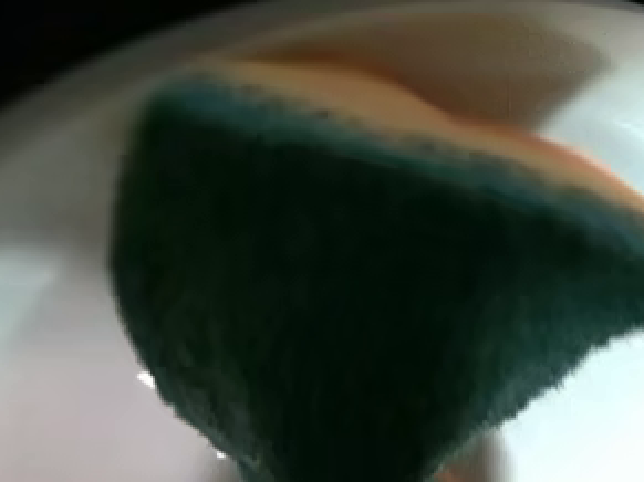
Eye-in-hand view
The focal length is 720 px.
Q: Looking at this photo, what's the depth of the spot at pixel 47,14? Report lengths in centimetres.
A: 9.4
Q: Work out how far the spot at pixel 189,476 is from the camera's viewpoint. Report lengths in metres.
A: 0.118
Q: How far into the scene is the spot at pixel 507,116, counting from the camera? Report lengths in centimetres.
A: 10.8
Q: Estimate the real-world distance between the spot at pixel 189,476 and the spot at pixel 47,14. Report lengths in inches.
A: 2.9
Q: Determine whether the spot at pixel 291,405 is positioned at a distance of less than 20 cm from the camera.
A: yep
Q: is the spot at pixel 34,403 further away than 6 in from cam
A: nope
